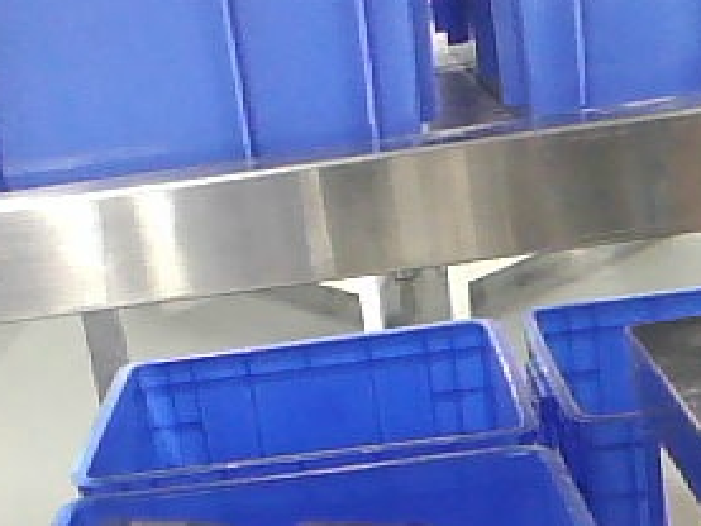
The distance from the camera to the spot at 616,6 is 651 mm.
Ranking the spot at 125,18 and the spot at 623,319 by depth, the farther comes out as the spot at 623,319.
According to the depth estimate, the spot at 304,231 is 602 mm from the camera.
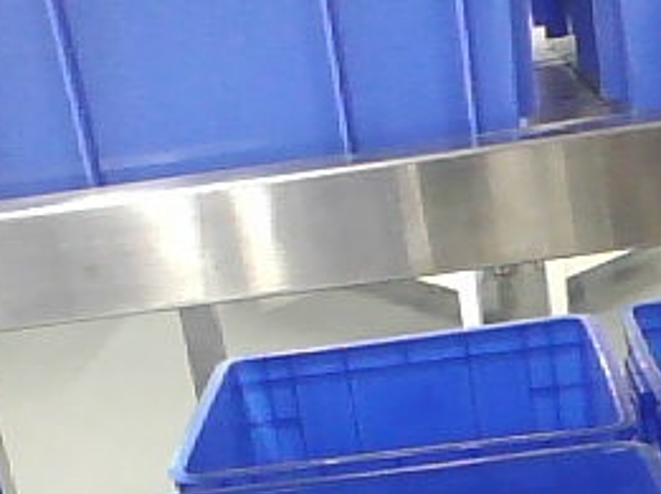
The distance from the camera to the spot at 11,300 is 617 mm.
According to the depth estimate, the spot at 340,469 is 1089 mm from the camera.
